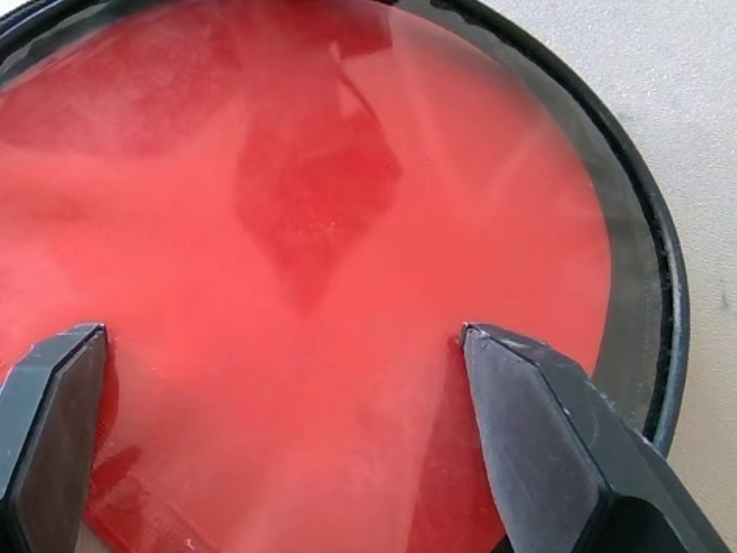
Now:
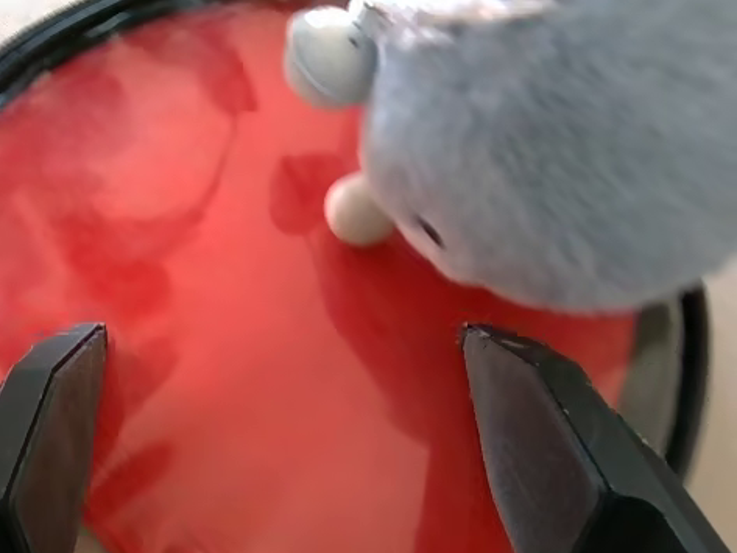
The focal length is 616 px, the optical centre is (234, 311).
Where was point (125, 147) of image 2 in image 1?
[106, 138]
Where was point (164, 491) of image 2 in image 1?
[156, 480]
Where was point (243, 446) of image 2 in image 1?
[235, 431]
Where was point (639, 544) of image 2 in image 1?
on the gripper
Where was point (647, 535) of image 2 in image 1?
on the gripper
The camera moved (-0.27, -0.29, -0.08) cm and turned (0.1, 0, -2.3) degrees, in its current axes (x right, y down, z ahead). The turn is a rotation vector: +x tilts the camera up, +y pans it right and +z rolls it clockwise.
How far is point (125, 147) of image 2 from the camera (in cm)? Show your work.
Match in image 1: (106, 138)
Lens distortion: small
With the camera's turn undone = (106, 138) rotated by (-0.1, 0, 2.3) degrees = (113, 134)
Shift in y = 134 - 147 = -13 px
Pixels from centre = 134 - 311 = -177 px
Depth = (focal length * move down - pixels from centre * move ahead) / shift = (616 * (-0.29) - (-177) * (-0.08)) / (-13) = (-178.64 - 14.16) / (-13) = -192.8 / (-13) = 14.8 cm
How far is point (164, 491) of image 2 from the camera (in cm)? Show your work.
Match in image 1: (156, 480)
Lens distortion: small
With the camera's turn undone = (156, 480) rotated by (-0.1, 0, 2.3) degrees = (149, 478)
Shift in x = 149 - 164 = -15 px
Pixels from centre = 149 - 234 = -85 px
Depth = (focal length * move right - pixels from centre * move ahead) / shift = (616 * (-0.27) - (-85) * (-0.08)) / (-15) = (-166.32 - 6.8) / (-15) = -173.12 / (-15) = 11.5 cm
